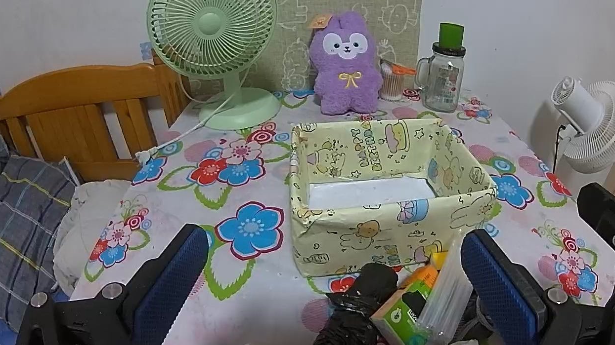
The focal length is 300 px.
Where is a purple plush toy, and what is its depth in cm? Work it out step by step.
Pixel: (344, 47)
Edge pixels: (316, 68), (374, 60)
Apparent size = √((374 - 316)² + (68 - 60)²) = 59 px
Real size ≈ 11.9 cm
Distance from the camera = focal length · real size / apparent size = 300 · 11.9 / 59 = 60.5 cm
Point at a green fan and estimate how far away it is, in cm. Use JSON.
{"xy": [212, 9], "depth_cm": 40.1}
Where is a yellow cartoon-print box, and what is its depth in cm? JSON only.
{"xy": [333, 241], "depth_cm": 26.0}
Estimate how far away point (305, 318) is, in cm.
25.0
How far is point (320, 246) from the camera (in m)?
0.262
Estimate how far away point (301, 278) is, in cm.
29.2
